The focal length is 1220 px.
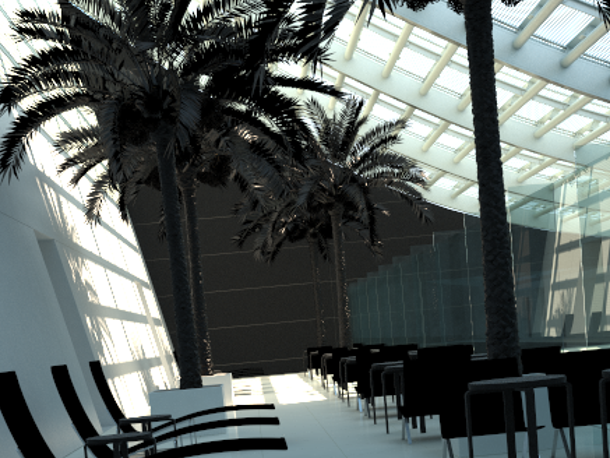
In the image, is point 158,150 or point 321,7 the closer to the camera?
point 321,7

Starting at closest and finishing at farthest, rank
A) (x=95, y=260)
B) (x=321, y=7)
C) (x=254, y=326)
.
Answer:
1. (x=321, y=7)
2. (x=95, y=260)
3. (x=254, y=326)

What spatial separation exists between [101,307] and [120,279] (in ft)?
20.7

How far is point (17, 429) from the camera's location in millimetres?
8651

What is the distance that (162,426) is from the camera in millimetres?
13888

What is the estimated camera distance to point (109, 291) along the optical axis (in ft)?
88.5

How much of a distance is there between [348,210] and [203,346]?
30.5 feet

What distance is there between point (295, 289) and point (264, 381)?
22.1ft

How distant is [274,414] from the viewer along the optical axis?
1975 cm

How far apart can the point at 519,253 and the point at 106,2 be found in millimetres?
6121

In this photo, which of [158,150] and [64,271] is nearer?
[158,150]

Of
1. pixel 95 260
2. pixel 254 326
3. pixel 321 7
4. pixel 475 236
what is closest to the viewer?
pixel 321 7

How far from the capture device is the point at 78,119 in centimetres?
3446

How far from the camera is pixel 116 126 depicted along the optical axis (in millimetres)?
15501

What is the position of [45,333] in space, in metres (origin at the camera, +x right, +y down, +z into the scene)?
(-3.54, 1.41, 16.66)

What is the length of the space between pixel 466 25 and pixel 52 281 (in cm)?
1107

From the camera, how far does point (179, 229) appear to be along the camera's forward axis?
17.2 m

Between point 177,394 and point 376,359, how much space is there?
9.71ft

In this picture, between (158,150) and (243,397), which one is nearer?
(158,150)

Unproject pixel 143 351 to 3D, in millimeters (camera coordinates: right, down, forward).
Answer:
(-3986, 2975, 29981)

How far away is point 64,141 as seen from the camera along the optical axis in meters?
22.3

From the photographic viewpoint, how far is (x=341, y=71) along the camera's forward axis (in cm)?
2962

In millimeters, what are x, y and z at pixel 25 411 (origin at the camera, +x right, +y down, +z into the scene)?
(-2137, 1374, 9227)
